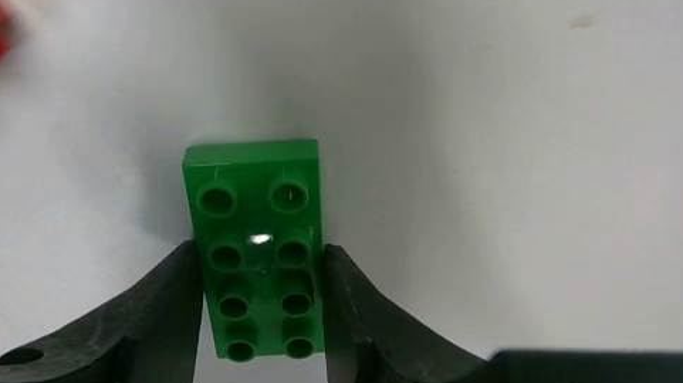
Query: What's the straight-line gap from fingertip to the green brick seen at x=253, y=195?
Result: roughly 2.5 centimetres
